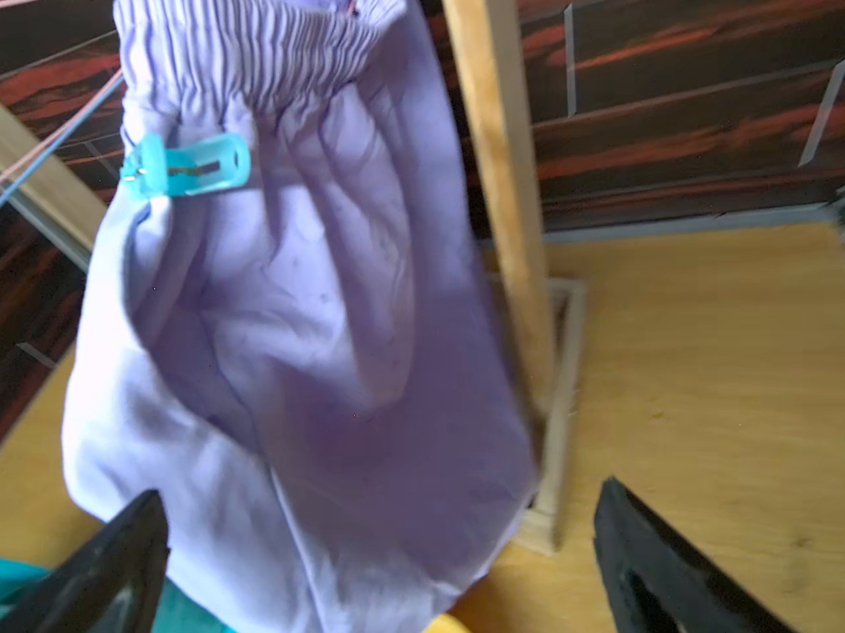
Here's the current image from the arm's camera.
Do the gripper's fingertips sit more than 7.8 centimeters away from the light blue clothespin, measured in a straight line?
Yes.
Is the lavender shorts at column 298, row 311 positioned more than 1.7 centimeters off the gripper's forward line of sight?
Yes.
Determine whether a 15 centimeters forward translation of the gripper moves the fingertips beyond the point level with the lavender shorts at column 298, row 311.
Yes.
